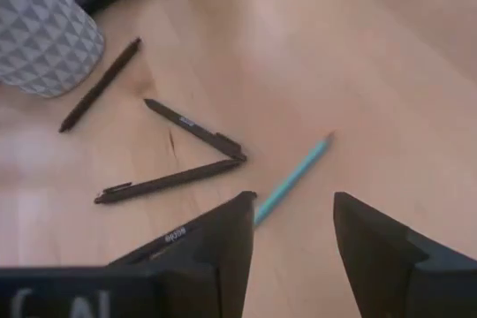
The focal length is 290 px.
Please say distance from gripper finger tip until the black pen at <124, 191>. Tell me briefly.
The black pen at <124, 191> is 20.6cm away.
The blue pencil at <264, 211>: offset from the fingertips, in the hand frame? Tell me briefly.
Estimate: 1.7cm left, 5.7cm down and 9.2cm forward.
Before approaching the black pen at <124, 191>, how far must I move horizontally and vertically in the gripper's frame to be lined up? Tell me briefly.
Shift 14.4cm left and 6.2cm down.
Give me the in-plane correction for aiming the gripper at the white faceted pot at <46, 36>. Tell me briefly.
25.7cm left and 7.2cm up should do it.
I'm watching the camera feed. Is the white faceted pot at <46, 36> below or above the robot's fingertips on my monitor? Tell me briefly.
In the picture, the white faceted pot at <46, 36> is above the robot's fingertips.
